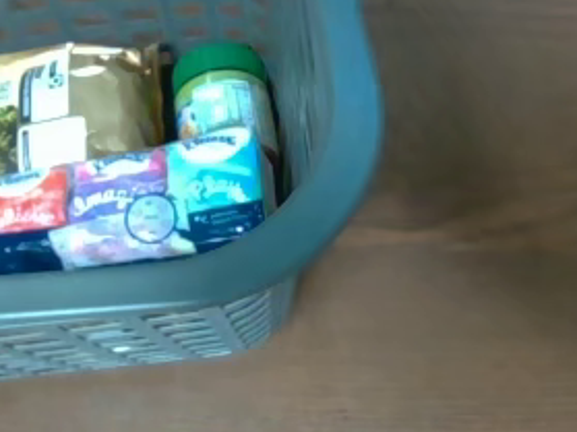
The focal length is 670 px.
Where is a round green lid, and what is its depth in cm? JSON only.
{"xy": [224, 54], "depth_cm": 44.8}
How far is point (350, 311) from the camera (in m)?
0.483
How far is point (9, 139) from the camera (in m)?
0.432
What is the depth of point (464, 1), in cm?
56.8
